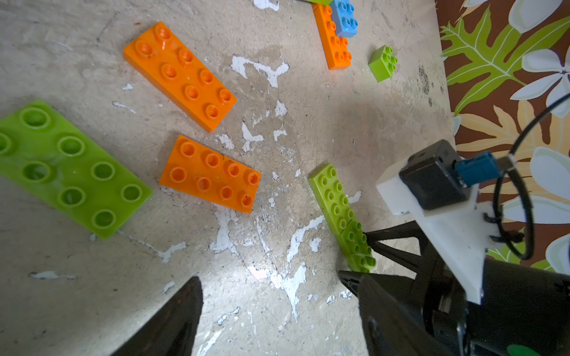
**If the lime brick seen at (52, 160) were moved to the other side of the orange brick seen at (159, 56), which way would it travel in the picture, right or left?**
right

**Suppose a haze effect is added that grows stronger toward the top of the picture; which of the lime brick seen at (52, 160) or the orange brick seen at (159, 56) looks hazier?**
the orange brick

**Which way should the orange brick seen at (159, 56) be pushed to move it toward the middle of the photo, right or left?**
right

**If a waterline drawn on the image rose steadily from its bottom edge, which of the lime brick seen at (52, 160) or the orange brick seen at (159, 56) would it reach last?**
the orange brick

